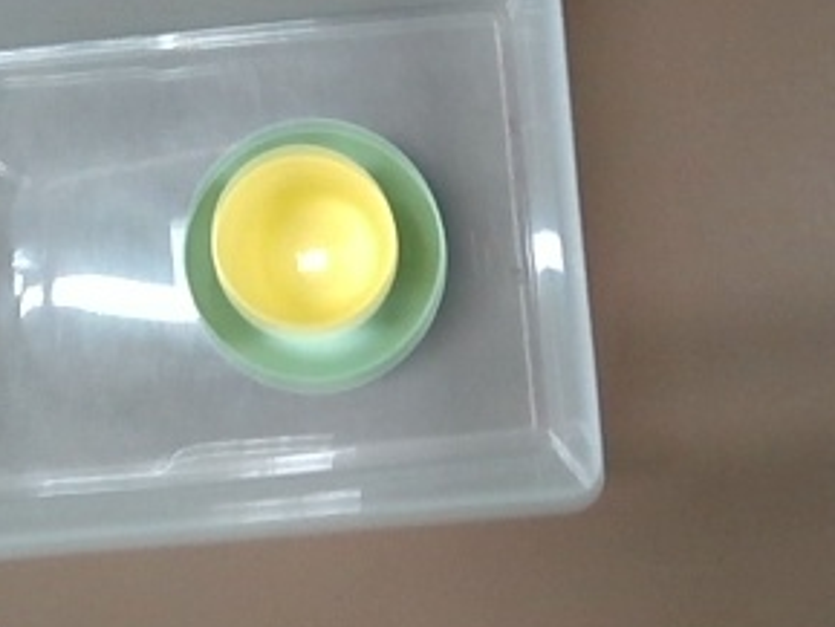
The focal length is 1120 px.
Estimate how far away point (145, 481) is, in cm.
55.2
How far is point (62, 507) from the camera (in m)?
0.515
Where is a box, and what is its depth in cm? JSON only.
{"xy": [1, 330], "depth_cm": 55.4}
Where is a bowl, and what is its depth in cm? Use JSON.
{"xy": [417, 316], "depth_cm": 51.9}
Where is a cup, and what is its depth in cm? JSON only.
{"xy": [307, 232], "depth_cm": 51.6}
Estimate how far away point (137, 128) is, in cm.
55.7
